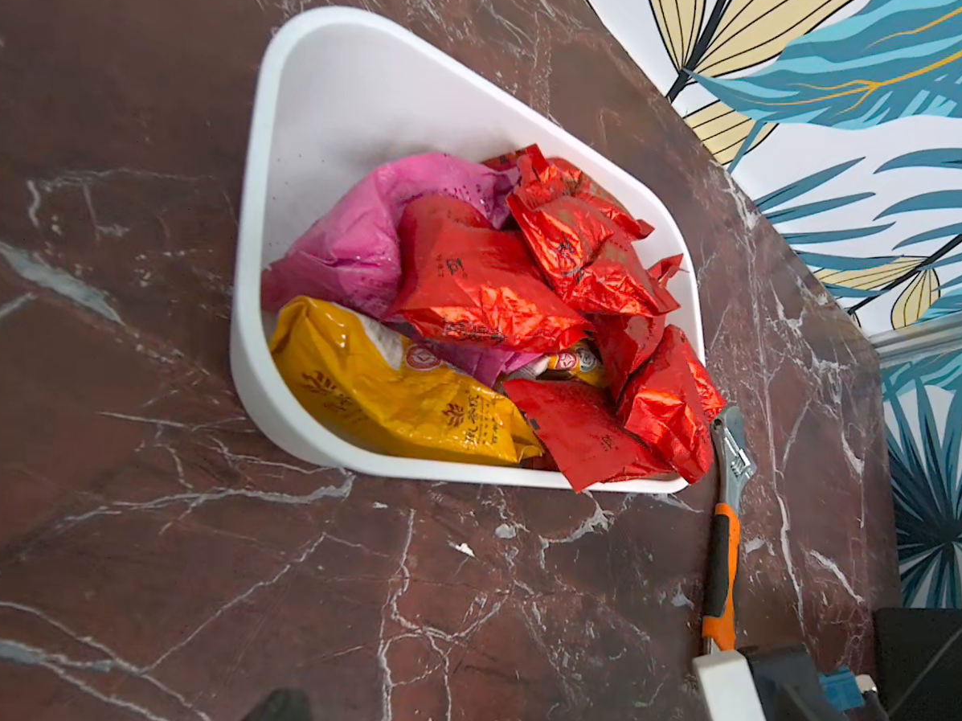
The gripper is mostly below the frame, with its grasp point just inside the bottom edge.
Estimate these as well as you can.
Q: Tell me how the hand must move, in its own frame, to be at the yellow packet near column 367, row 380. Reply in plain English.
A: I'd say 59 mm left, 11 mm up and 108 mm forward.
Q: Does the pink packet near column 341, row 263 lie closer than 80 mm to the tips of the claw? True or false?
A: False.
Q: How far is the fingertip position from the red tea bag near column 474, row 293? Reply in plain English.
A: Distance is 137 mm.
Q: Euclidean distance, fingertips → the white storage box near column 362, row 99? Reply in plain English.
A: 226 mm, roughly.
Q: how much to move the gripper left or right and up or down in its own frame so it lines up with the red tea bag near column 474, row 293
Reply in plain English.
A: The alignment correction needed for the red tea bag near column 474, row 293 in the gripper's own frame is 24 mm left and 32 mm up.
